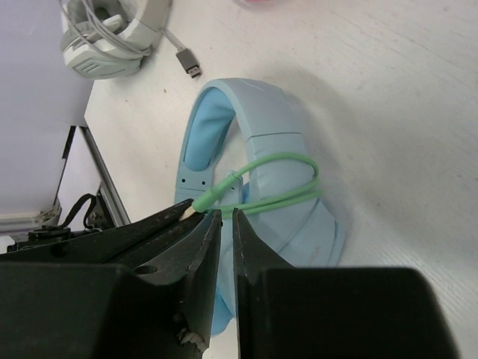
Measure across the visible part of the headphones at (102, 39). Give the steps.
Actual size ≈ 13.0 cm
Edges: (61, 39), (155, 39)
Apparent size = 155 − 61 = 94 px
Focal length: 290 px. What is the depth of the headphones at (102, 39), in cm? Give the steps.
Depth = focal length × actual size ÷ apparent size = 290 × 13.0 ÷ 94 = 40.1 cm
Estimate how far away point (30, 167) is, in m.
0.677
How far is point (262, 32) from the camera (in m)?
0.285
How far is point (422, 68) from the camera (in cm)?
19.0
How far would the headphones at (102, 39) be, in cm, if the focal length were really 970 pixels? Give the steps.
Depth = focal length × actual size ÷ apparent size = 970 × 13.0 ÷ 94 = 134.1 cm
